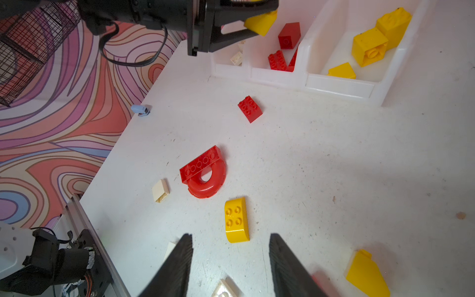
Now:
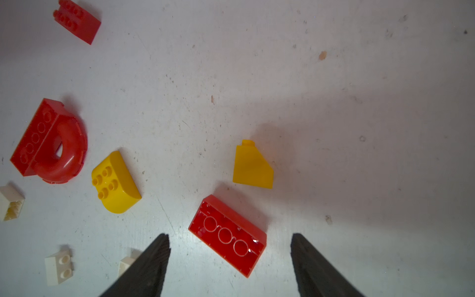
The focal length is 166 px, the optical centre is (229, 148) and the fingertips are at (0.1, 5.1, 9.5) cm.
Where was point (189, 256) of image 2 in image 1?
out of view
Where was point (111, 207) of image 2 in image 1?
[229, 235]
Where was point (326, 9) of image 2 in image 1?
[471, 180]
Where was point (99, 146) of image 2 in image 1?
[232, 187]
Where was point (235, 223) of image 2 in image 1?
out of view
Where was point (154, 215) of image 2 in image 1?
[255, 260]
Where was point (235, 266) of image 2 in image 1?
out of view
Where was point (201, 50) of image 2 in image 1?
[334, 160]
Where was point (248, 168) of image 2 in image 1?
[363, 276]
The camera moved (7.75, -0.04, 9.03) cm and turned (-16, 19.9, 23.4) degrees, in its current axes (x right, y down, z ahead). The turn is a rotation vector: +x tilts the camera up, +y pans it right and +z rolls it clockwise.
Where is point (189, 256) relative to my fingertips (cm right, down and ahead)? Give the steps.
Same point in image 1: out of view, so can't triangulate
Depth by eye ≈ 17.9 cm
Right of the camera ≈ -4.2 cm
Down from the camera ≈ 10.9 cm
From the fingertips = (right, down, depth) - fingertips = (-4.2, 10.9, 17.9) - (0.1, 5.1, 9.5) = (-4.3, 5.8, 8.4) cm
Between the fingers? no
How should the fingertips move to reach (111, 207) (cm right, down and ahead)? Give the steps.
Same point in image 1: (229, 235)
Lens distortion: small
Corrected for the turn = (229, 235) rotated by (16, -19.9, -23.4) degrees = (197, 189)
Disparity in x = 197 - 111 = 86 px
Pixels from centre = 197 - 229 = -32 px
Depth = (focal length · move right - pixels from centre · move ahead) / disparity = (166 · 7.75 - (-32) · 9.03) / 86 = (1286.5 - (-288.96)) / 86 = 1575.46 / 86 = 18.3 cm
Right of the camera ≈ -12.9 cm
Down from the camera ≈ 6.1 cm
From the fingertips = (right, down, depth) - fingertips = (-12.9, 6.1, 18.3) - (0.1, 5.1, 9.5) = (-13.0, 1.0, 8.8) cm
Between the fingers? no
